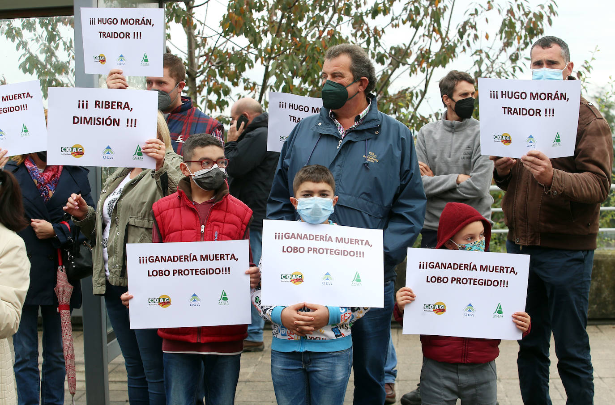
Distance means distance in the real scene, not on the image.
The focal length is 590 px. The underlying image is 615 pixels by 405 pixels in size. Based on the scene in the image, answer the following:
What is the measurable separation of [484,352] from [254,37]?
4.32 meters

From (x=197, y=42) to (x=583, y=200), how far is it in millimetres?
5362

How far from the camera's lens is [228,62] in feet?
21.5

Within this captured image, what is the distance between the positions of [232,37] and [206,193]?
12.8 ft

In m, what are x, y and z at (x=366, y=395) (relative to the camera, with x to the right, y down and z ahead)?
(0.33, 1.09, 3.30)

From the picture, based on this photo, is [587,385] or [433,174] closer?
[587,385]

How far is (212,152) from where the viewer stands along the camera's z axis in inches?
125

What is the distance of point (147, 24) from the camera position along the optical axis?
386 centimetres

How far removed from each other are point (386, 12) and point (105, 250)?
468 cm

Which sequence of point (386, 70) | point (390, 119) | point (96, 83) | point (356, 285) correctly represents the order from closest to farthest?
point (356, 285) < point (390, 119) < point (96, 83) < point (386, 70)

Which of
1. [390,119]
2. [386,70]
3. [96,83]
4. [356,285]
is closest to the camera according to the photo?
[356,285]

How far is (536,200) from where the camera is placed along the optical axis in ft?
11.7

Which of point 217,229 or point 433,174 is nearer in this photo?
point 217,229

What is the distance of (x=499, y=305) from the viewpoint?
9.96 feet

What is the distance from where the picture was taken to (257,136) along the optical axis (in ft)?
17.2

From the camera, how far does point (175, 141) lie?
13.8 ft

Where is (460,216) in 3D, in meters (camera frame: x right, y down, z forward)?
(0.83, 0.08, 3.16)

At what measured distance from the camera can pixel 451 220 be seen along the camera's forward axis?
126 inches

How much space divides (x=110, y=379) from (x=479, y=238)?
350 centimetres

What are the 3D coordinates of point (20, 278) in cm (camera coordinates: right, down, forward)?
(-134, 36, 274)

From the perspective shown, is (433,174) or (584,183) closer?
(584,183)

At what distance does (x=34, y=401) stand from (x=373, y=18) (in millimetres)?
5212

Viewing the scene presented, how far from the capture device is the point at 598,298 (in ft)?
20.5
